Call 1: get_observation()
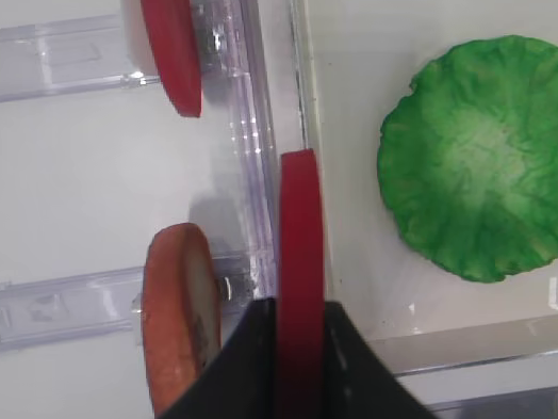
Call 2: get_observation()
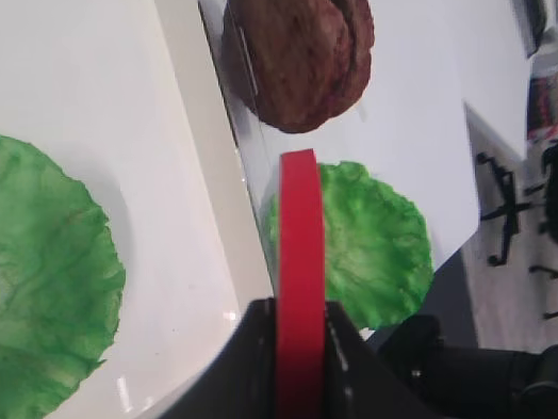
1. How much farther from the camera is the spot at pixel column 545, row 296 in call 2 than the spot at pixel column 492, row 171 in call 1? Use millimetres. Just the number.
3808
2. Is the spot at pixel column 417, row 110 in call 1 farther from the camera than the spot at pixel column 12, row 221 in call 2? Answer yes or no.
yes
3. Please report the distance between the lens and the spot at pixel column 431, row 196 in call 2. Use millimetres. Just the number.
586
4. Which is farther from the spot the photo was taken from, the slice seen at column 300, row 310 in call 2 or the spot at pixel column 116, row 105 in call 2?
spot at pixel column 116, row 105 in call 2
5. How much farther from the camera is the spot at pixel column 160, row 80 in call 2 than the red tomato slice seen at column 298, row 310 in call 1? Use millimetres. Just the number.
197
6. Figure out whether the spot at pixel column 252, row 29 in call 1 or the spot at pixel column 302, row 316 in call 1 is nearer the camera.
spot at pixel column 302, row 316 in call 1
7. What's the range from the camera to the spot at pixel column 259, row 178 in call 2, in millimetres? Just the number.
319
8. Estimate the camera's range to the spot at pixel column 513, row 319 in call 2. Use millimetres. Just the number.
3533
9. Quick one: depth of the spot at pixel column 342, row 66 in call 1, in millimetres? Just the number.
266
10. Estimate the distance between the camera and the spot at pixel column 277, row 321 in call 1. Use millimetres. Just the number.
98
